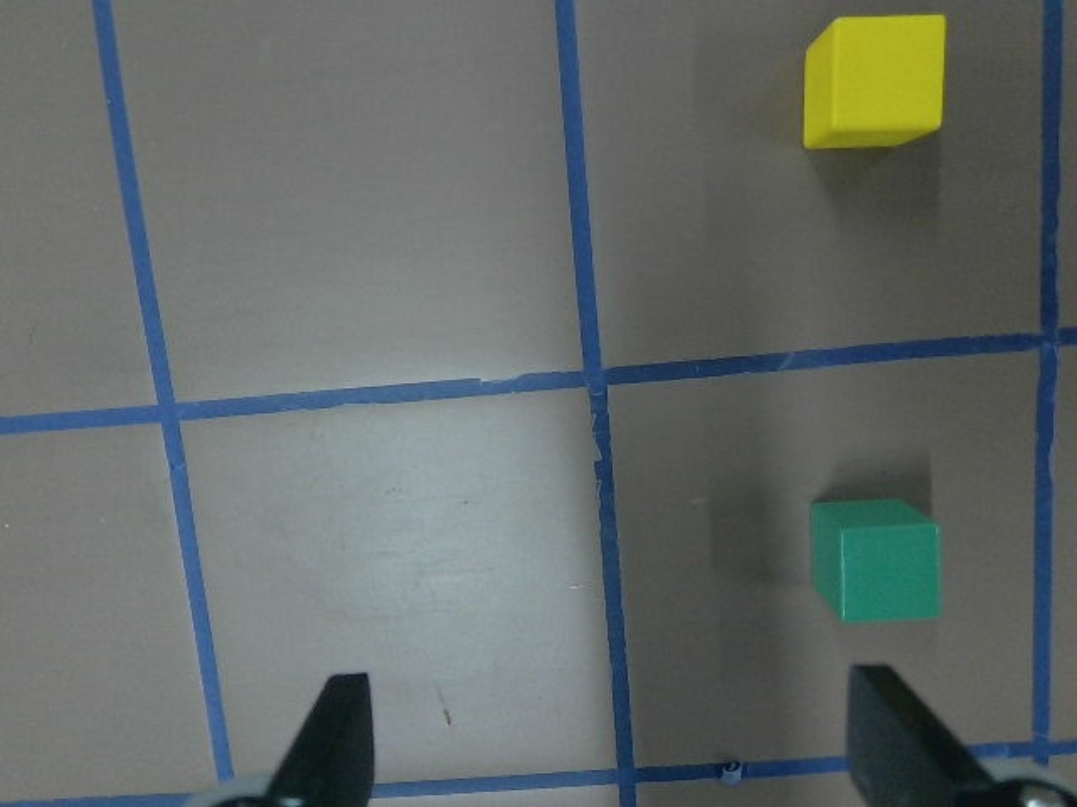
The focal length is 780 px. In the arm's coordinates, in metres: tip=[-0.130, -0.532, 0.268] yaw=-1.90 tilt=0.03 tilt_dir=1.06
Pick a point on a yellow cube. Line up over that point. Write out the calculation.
Yellow cube: pixel (872, 68)
Spot straight below the gripper: (583, 456)
Error right in the picture ≈ 0.132 m
Error up in the picture ≈ 0.187 m
Picture right, in the arm's axes = (cos(yaw), sin(yaw)) = (cos(-1.90), sin(-1.90)) = (-0.323, -0.946)
Picture up, in the arm's axes = (-sin(yaw), cos(yaw)) = (0.946, -0.323)
Move = error right × picture right + error up × picture up = 0.132 × (-0.323, -0.946) + 0.187 × (0.946, -0.323) = (0.134, -0.185) m
New position = tip + move = (-0.130, -0.532) + (0.134, -0.185) = (0.004, -0.717) m
Length of the move = √(0.134² + (-0.185)²) = 0.228 m
Lined up before moving (within 0.02 m)? 0.228 ≥ 0.02, so no
